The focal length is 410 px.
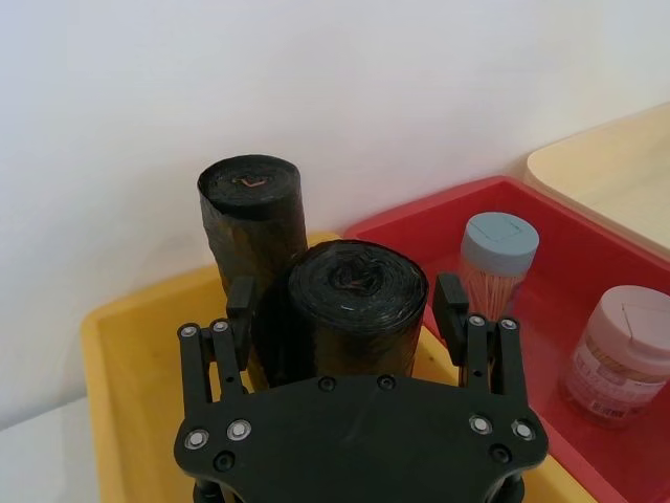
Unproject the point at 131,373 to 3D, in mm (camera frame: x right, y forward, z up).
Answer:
(-133, 269, -79)

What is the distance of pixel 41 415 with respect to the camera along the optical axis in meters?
0.28

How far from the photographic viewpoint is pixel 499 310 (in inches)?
12.52

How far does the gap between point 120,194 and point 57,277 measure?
64mm

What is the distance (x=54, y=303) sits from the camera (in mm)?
249

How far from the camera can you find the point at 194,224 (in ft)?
0.89

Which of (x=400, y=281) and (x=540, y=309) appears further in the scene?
(x=540, y=309)

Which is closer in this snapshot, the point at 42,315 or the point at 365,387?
the point at 365,387

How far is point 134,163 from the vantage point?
0.758 feet

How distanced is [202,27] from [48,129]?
92mm

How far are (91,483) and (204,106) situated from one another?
23.1cm

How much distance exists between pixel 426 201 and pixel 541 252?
0.12 metres

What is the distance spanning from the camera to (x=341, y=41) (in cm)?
24.8

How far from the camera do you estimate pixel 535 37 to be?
13.32 inches

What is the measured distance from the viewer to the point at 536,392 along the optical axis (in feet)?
0.96

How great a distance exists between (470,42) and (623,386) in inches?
9.89

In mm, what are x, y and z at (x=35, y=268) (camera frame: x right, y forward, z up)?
(-171, 233, -9)

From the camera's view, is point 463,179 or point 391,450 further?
point 463,179

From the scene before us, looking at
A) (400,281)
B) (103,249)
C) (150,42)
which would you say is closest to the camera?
(400,281)

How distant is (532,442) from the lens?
0.349ft

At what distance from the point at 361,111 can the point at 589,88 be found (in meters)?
0.29

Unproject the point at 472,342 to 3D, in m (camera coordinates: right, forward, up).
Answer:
(0.050, 0.147, -0.032)

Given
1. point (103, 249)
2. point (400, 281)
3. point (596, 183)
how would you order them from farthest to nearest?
point (596, 183)
point (103, 249)
point (400, 281)
